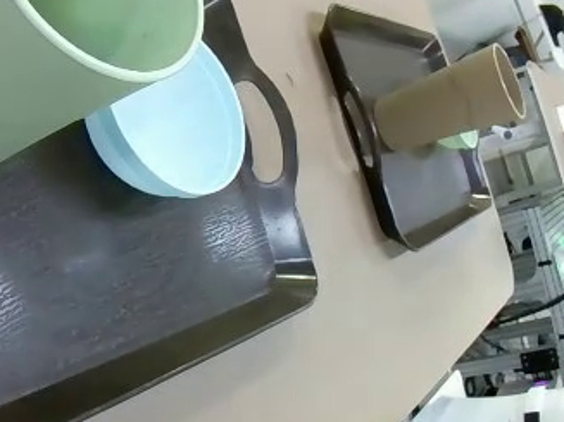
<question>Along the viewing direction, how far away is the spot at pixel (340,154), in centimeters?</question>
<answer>around 63.4 centimeters</answer>
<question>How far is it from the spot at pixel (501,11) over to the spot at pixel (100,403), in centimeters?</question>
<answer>around 470.5 centimeters</answer>
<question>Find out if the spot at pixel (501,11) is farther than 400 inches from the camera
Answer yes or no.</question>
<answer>no</answer>
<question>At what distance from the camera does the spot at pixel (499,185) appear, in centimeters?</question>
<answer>around 473.7 centimeters</answer>
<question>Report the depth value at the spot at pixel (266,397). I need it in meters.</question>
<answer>around 0.443 meters</answer>
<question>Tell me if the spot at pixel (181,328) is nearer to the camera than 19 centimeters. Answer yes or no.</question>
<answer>no</answer>
